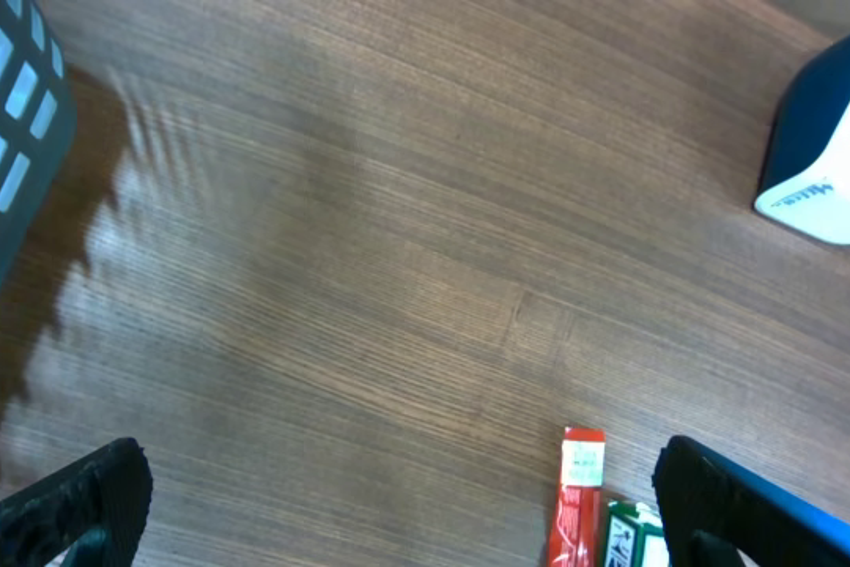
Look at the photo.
From the hand's current position, the small green-edged cardboard box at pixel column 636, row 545 is to the right.
I can touch the red stick pack with my fingertips by moving 10cm to the right, 18cm down and 14cm forward.
Along the camera's viewing axis, the small green-edged cardboard box is 27cm out.
